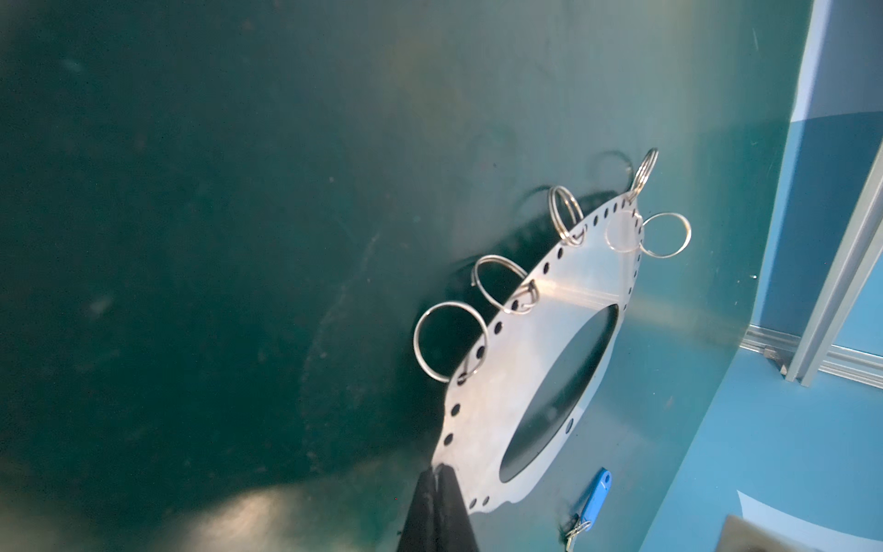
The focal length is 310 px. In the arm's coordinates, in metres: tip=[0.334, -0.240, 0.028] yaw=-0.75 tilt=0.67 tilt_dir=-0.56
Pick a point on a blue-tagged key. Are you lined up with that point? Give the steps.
Blue-tagged key: pixel (593, 494)
Going straight down, the gripper lands at: (402, 451)
Offset right in the image ≈ 0.170 m
Offset up in the image ≈ -0.134 m
Image right, in the arm's axes = (cos(yaw), sin(yaw)) = (cos(-0.75), sin(-0.75)) = (0.732, -0.682)
Image up, in the arm's axes = (-sin(yaw), cos(yaw)) = (0.682, 0.732)
Move = offset right × image right + offset up × image up = 0.170 × (0.732, -0.682) + (-0.134) × (0.682, 0.732) = (0.033, -0.214) m
Goal = tip + move = (0.334, -0.240) + (0.033, -0.214) = (0.367, -0.454) m
Distance to move = √(0.033² + (-0.214)²) = 0.217 m
Lined up (within 0.02 m)? 0.217 ≥ 0.02, so no
